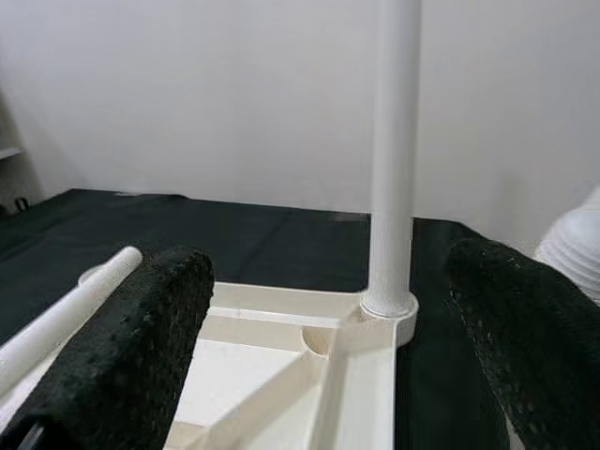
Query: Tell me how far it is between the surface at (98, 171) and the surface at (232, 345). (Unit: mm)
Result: 685 millimeters
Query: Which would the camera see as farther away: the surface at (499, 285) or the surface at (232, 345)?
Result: the surface at (232, 345)
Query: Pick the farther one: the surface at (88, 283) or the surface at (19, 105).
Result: the surface at (19, 105)
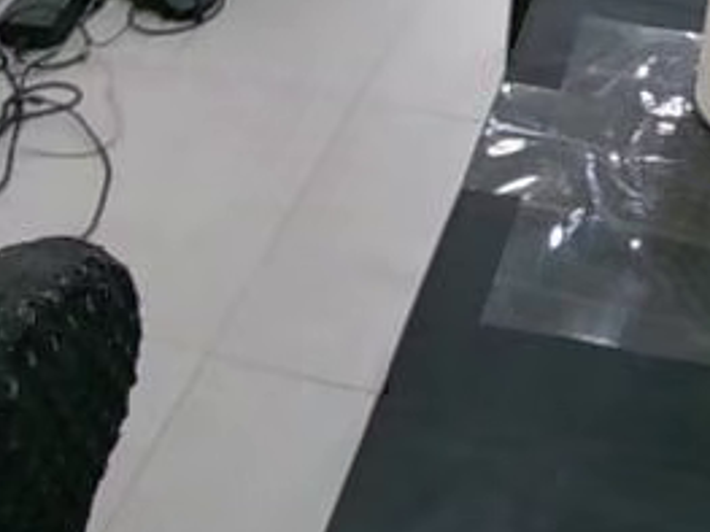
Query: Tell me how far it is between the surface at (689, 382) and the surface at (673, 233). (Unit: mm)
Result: 51 millimeters
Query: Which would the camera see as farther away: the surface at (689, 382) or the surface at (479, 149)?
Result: the surface at (479, 149)
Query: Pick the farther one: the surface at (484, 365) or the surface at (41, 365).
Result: the surface at (484, 365)
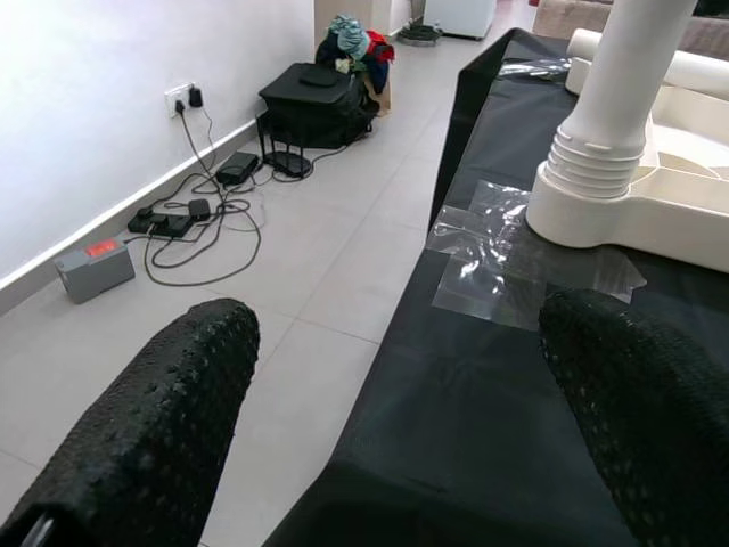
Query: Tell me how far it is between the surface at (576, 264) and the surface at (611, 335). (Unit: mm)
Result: 212 millimeters
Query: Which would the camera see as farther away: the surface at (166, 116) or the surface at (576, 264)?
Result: the surface at (166, 116)
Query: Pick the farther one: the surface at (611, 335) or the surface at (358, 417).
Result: the surface at (358, 417)
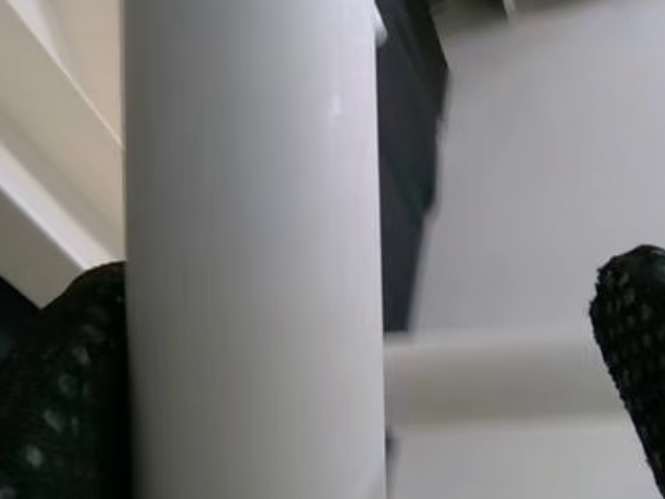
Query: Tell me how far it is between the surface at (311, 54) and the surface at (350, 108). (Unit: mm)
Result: 8 millimeters
